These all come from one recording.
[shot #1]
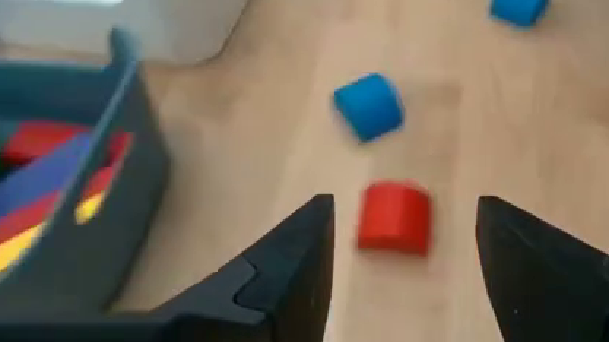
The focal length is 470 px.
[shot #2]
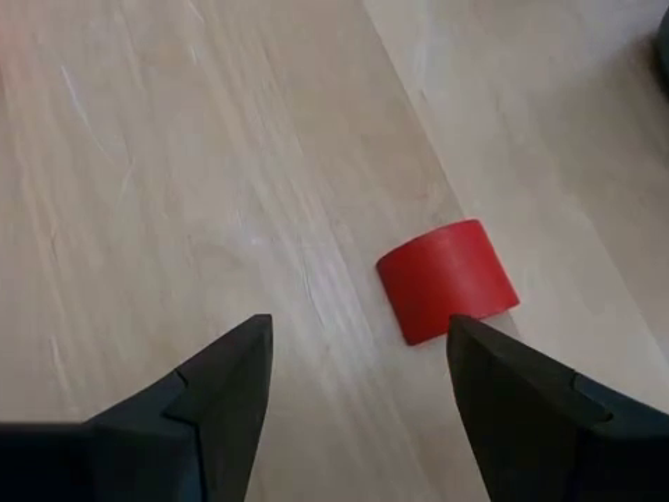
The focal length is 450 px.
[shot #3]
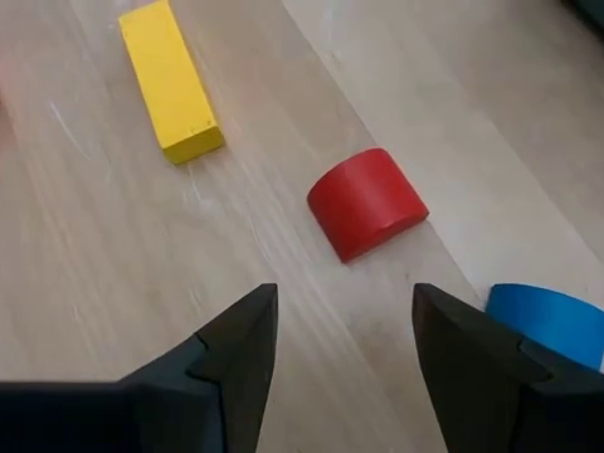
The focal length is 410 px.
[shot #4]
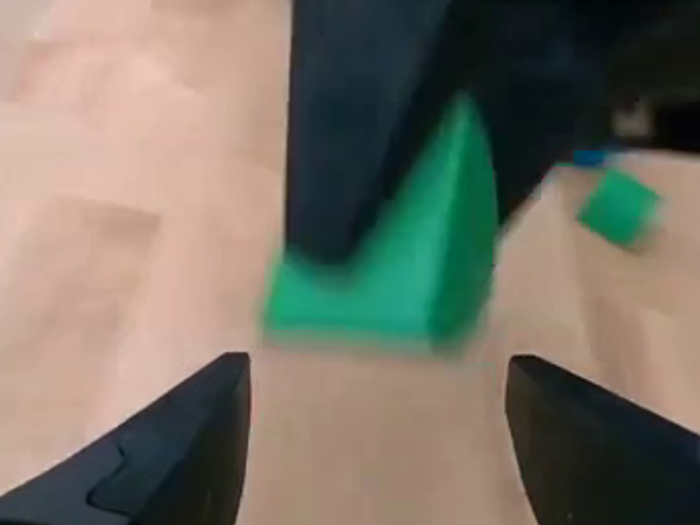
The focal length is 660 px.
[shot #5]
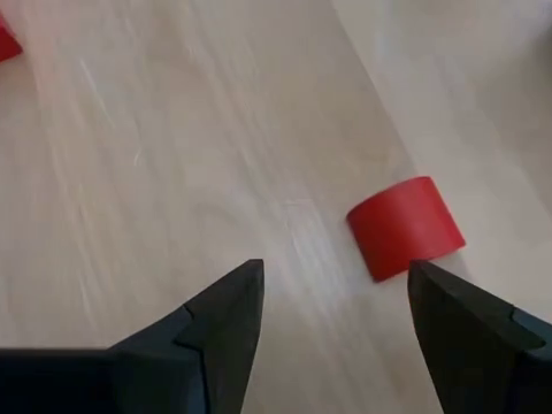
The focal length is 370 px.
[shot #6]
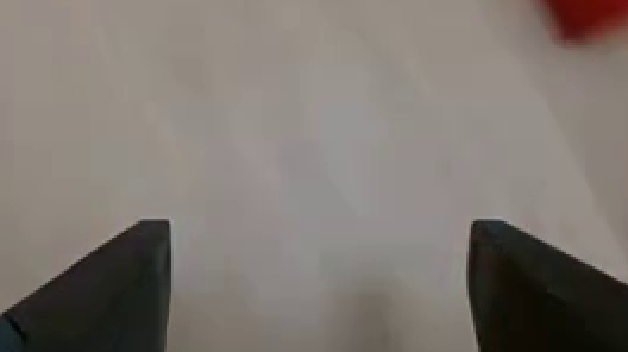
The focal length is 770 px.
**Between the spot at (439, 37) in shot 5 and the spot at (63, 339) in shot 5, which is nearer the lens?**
The spot at (63, 339) in shot 5.

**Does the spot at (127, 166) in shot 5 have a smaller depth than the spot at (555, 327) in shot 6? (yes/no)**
No.

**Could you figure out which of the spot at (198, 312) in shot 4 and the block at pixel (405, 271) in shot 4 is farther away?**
The spot at (198, 312) in shot 4.

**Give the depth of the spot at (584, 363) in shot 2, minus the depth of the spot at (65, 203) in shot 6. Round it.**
2 cm.

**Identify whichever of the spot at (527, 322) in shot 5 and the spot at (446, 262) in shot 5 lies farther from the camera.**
The spot at (446, 262) in shot 5.

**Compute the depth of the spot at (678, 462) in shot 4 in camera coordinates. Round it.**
7 cm.

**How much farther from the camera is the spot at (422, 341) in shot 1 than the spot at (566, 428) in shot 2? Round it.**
15 cm.

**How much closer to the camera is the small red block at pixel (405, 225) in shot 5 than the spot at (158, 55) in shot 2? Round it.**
4 cm.

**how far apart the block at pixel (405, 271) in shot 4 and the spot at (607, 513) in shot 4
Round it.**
4 cm.

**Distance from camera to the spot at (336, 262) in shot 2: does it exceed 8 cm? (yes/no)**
Yes.

